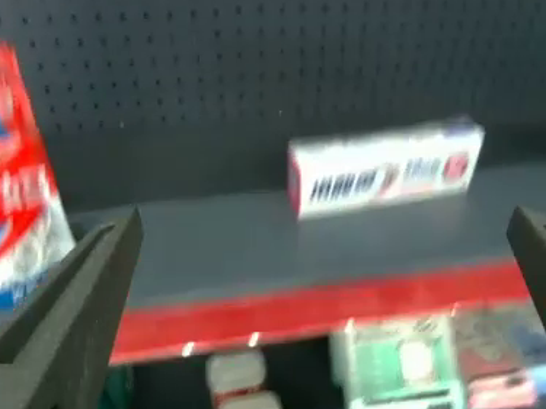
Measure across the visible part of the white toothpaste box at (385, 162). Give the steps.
Real span ≈ 7.2 cm
Endpoints: (382, 131), (391, 203)
Span in pixels = √((391 − 382)² + (203 − 131)²) = 73 px
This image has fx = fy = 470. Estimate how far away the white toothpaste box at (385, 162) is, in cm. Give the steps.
Distance from the camera = focal length × real span / span in pixels = 470 × 7.2 / 73 = 46.4 cm
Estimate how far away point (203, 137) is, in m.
0.591
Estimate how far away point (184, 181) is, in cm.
51.8
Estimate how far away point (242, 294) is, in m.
0.389
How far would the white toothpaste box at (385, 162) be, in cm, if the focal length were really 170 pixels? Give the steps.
Distance from the camera = focal length × real span / span in pixels = 170 × 7.2 / 73 = 16.8 cm
